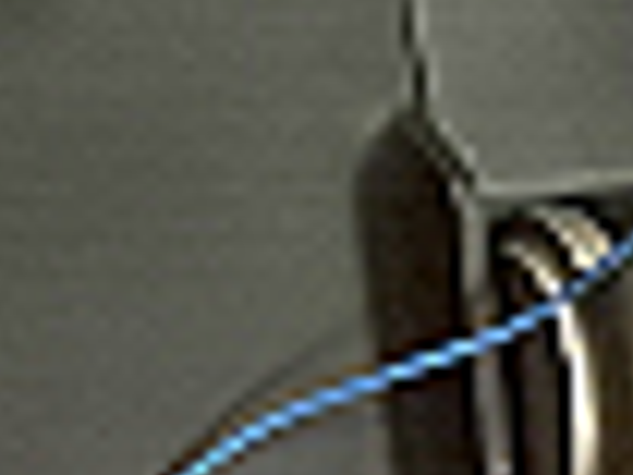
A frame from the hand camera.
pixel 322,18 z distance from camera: 44 centimeters.
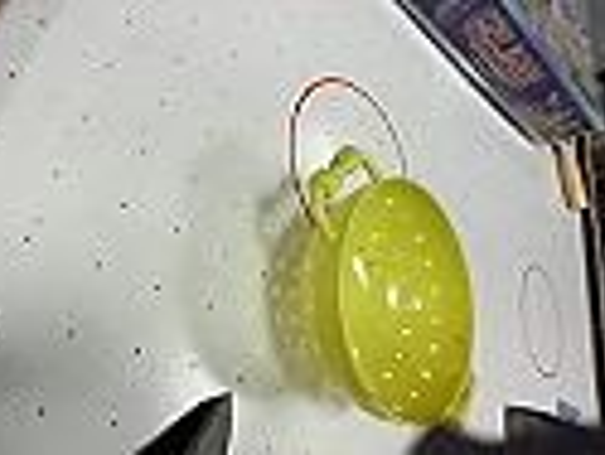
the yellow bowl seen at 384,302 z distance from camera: 27 centimeters.
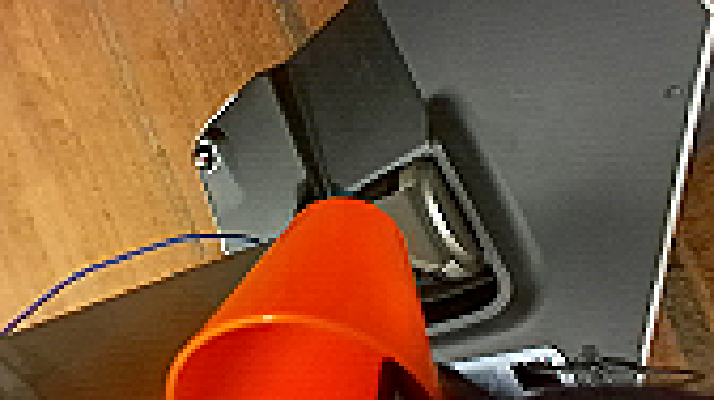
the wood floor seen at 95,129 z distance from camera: 132 centimeters.
